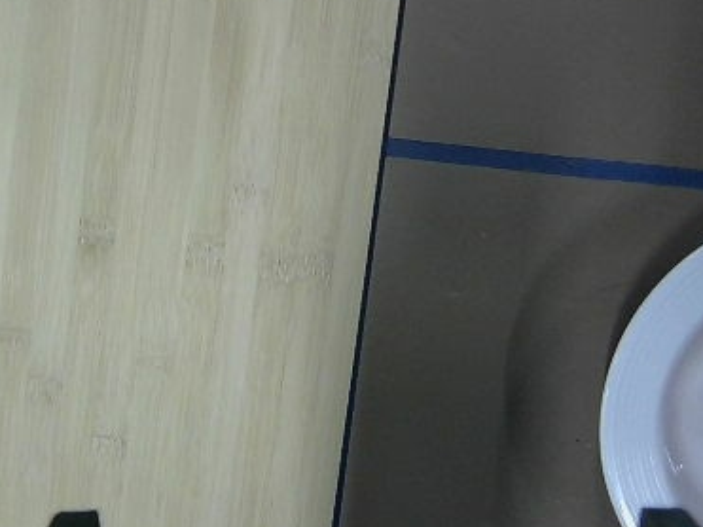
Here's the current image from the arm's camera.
Question: What is the direct line distance between the surface at (31, 505) and the surface at (586, 472), in cm? Number only.
Answer: 30.3

Question: Where along the depth axis is the surface at (137, 272), counting from the camera, in cm? Number only.
Answer: 45.6

Question: How far is the surface at (31, 505) from where the picture was taken, in cm? Number only.
Answer: 47.4

